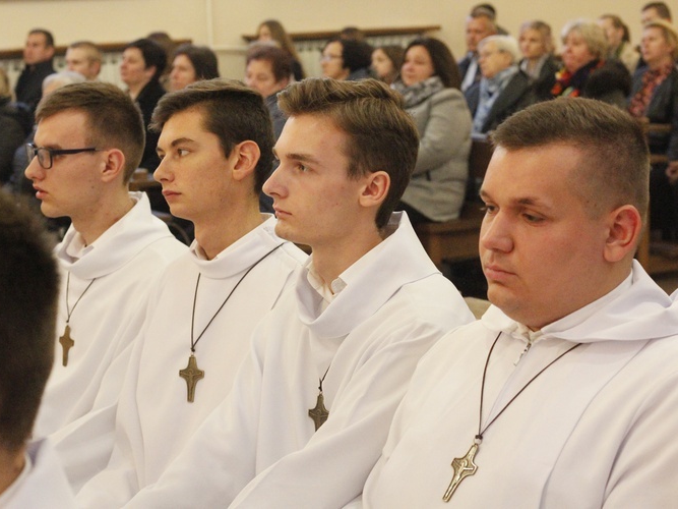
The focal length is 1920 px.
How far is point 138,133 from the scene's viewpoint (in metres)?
7.22

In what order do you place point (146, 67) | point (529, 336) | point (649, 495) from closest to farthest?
1. point (649, 495)
2. point (529, 336)
3. point (146, 67)

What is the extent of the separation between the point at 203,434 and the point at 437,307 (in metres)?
0.75

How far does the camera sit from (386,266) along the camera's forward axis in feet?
15.6

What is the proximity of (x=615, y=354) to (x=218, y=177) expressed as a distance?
8.34ft

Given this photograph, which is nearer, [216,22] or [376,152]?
[376,152]

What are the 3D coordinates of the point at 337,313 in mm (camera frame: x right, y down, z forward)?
(-2, 143, 4700)

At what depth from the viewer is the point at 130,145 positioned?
23.4ft

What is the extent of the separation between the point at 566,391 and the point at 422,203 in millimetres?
8259

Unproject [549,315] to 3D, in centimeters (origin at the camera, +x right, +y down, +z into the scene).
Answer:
(42, 12, 381)

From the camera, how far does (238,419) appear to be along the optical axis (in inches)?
196

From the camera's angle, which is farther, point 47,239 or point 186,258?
point 186,258

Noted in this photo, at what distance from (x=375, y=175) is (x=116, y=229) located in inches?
75.7

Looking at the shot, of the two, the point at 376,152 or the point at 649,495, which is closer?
the point at 649,495

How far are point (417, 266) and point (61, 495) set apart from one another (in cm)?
258

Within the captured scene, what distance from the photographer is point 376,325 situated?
466cm

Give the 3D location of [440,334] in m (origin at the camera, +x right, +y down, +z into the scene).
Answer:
(0.24, 0.19, 4.59)

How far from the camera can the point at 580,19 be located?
1466 cm

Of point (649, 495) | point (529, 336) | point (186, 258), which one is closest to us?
point (649, 495)

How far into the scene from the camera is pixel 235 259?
589cm

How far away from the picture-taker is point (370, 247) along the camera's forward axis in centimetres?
502

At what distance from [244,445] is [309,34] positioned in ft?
55.5

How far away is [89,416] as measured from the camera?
235 inches
